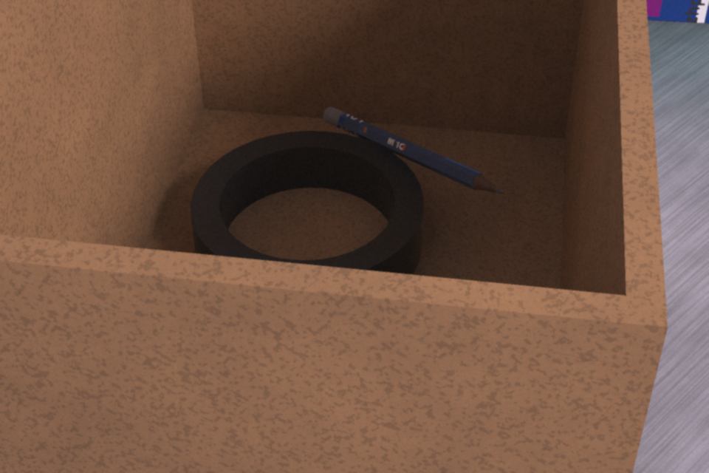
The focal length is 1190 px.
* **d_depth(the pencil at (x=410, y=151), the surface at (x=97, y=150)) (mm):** 75
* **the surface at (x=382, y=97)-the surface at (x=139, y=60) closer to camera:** surface at (x=139, y=60)
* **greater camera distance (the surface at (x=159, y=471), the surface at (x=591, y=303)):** surface at (x=159, y=471)
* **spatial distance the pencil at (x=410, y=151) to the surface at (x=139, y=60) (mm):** 124
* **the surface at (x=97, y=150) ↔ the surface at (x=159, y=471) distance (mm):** 169
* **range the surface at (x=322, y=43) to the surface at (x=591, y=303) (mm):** 331
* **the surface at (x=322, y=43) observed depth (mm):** 570
